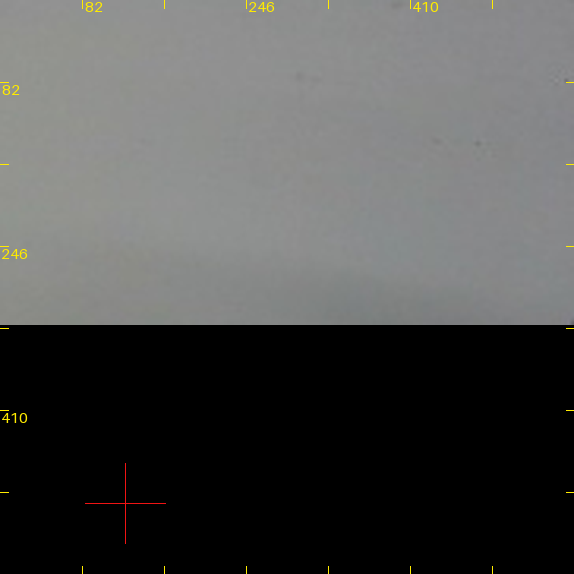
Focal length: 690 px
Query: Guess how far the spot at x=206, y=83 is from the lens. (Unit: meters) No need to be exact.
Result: 0.25
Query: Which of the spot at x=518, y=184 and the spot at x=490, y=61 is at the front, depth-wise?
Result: spot at x=518, y=184
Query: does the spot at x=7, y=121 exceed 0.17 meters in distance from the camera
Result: Yep.
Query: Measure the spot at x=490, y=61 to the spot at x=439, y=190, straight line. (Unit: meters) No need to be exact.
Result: 0.06
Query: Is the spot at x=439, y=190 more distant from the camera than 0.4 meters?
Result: Nope.
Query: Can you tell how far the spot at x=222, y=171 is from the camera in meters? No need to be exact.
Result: 0.22
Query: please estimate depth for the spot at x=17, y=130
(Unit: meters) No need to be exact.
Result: 0.23
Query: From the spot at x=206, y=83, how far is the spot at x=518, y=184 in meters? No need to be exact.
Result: 0.11
